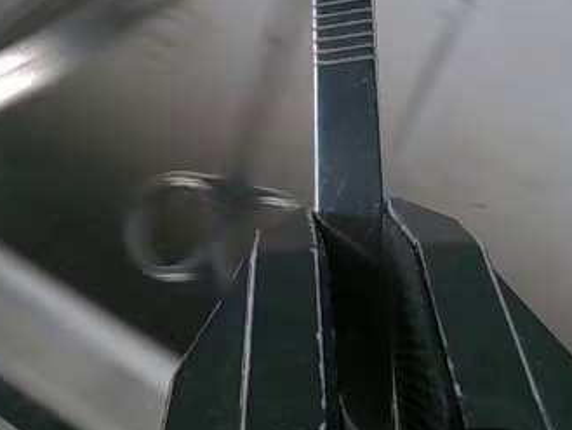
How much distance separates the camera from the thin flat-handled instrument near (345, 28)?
Approx. 10.5 centimeters.

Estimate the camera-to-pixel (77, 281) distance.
Approx. 16.7 centimeters.

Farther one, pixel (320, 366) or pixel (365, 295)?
Pixel (365, 295).

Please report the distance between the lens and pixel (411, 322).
Approx. 7.3 centimeters.

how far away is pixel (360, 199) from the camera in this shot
Approx. 9.4 centimeters.

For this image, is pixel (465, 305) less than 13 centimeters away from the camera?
Yes.

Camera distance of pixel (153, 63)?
Approx. 19.3 centimeters.

